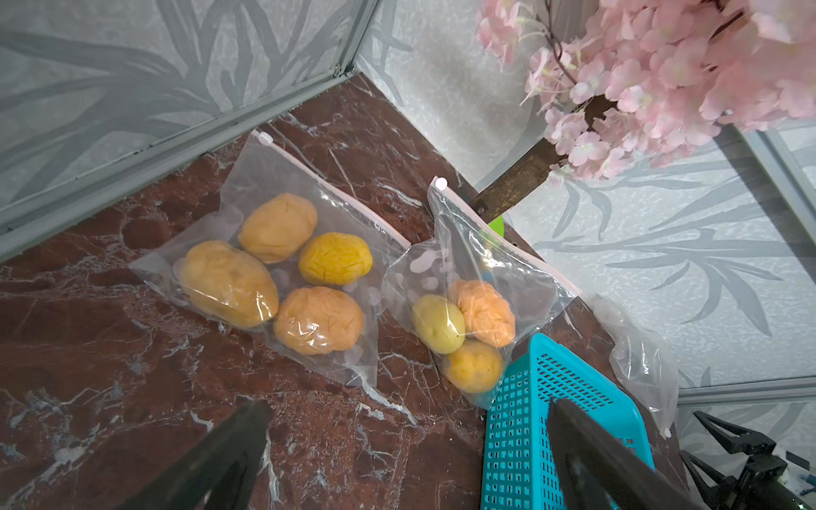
Query: Measure the sideways offset of the teal basket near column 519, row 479 from the jaws. (in centimetres) Reply in plain English.
Result: Just about 12.2 cm right.
Query: Give me the fingertip distance to the bag near column 293, row 252. (in centimetres) Reply in plain English.
Result: The fingertips are 24.9 cm from the bag near column 293, row 252.
Query: In the end effector frame, what up/down move lines me up with the teal basket? (in centimetres) Reply in plain English.
Result: A correction of 25.3 cm down.
Query: Camera distance of the teal basket? (in centimetres) Reply in plain English.
Result: Roughly 30.6 cm.
Query: How far the fingers are from the yellow potato near column 437, row 317? (in centimetres) Reply in plain English.
Result: The fingertips are 25.0 cm from the yellow potato near column 437, row 317.
